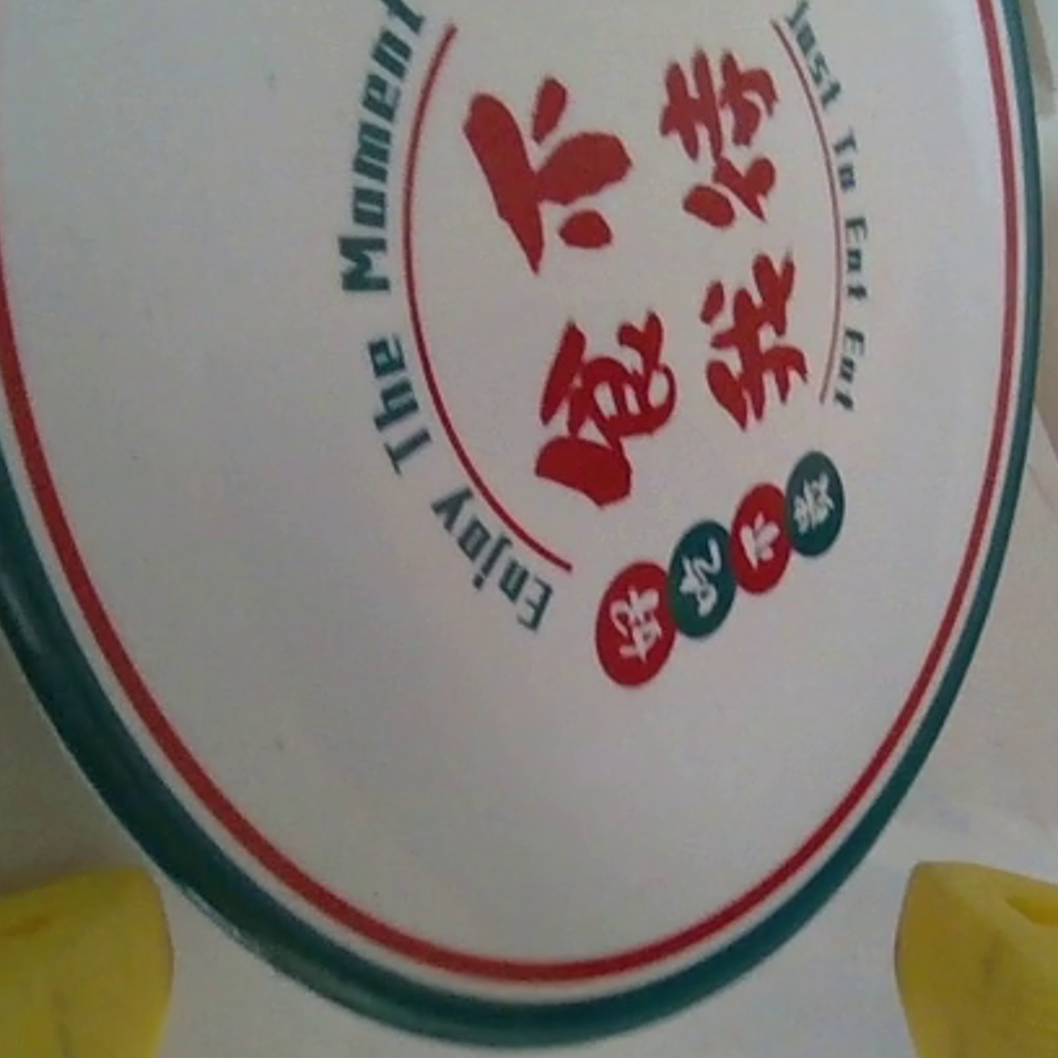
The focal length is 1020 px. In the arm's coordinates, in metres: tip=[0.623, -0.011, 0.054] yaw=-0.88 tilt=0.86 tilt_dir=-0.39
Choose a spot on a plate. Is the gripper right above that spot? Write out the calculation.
Plate: pixel (462, 408)
Going straight down, the gripper lands at: (427, 872)
Error right in the image ≈ 0.010 m
Error up in the image ≈ 0.047 m
Image right, in the arm's axes = (cos(yaw), sin(yaw)) = (cos(-0.88), sin(-0.88)) = (0.637, -0.771)
Image up, in the arm's axes = (-sin(yaw), cos(yaw)) = (0.771, 0.637)
Move = error right · image right + error up · image up = 0.010 · (0.637, -0.771) + 0.047 · (0.771, 0.637) = (0.043, 0.022) m
Target = tip + move = (0.623, -0.011) + (0.043, 0.022) = (0.666, 0.011) m
Distance to move = √(0.043² + 0.022²) = 0.048 m
Lined up (within 0.02 m)? 0.048 ≥ 0.02, so no
